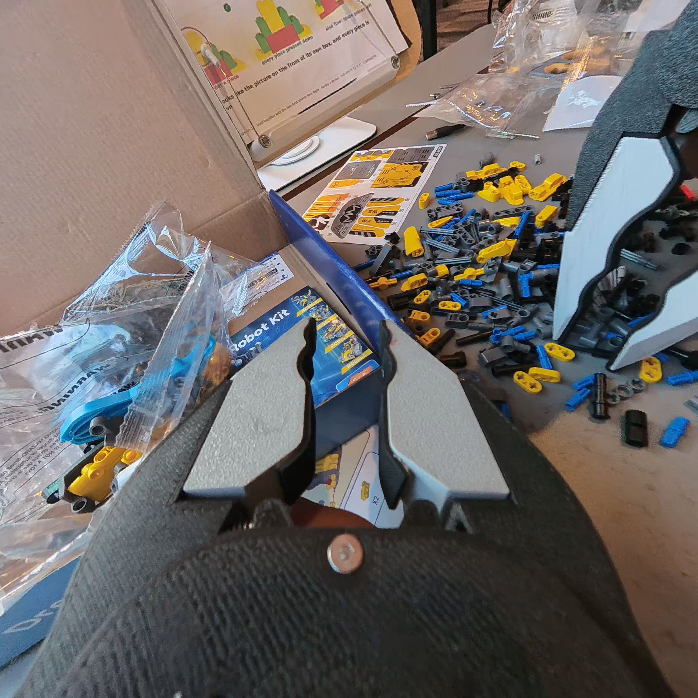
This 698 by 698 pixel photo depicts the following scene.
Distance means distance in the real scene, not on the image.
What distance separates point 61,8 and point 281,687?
407 mm

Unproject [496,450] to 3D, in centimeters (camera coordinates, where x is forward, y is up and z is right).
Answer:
(7.2, -2.5, 3.6)

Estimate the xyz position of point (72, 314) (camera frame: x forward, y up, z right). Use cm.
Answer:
(23.8, 2.8, -22.5)

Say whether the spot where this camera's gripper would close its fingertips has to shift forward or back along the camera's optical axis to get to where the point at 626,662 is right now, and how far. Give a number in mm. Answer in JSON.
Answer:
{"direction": "back", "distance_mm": 111}

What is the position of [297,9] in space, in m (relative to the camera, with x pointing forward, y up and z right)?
(0.308, 0.357, -0.054)

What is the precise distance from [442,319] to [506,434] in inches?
5.84

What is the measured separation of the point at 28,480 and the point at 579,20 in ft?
2.083

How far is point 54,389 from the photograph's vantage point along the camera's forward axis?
225 millimetres

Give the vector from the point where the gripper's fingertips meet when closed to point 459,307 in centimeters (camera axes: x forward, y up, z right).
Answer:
(6.0, 1.5, 8.0)

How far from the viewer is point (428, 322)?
0.212 metres

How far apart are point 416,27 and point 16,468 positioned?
586 millimetres

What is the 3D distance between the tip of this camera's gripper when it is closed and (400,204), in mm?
216

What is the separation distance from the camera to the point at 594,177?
13.9 cm

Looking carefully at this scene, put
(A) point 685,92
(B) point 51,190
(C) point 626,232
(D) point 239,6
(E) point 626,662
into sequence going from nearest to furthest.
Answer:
(E) point 626,662
(A) point 685,92
(C) point 626,232
(B) point 51,190
(D) point 239,6

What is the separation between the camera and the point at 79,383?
0.219m

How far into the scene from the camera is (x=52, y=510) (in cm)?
16.6

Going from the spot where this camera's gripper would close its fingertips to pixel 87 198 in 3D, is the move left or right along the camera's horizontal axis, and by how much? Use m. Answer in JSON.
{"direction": "left", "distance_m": 0.224}

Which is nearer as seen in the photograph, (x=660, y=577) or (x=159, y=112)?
(x=660, y=577)

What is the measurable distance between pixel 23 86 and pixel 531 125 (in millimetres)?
465

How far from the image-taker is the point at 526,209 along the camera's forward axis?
9.72 inches

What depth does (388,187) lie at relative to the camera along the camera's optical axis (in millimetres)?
336

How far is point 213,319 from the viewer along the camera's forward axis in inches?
8.45

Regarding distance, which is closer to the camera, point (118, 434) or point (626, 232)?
point (626, 232)

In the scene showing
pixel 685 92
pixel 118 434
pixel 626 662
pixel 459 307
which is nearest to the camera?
pixel 626 662

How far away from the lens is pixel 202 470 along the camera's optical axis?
67 mm

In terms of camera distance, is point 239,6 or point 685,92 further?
point 239,6

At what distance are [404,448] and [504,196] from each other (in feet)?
0.954
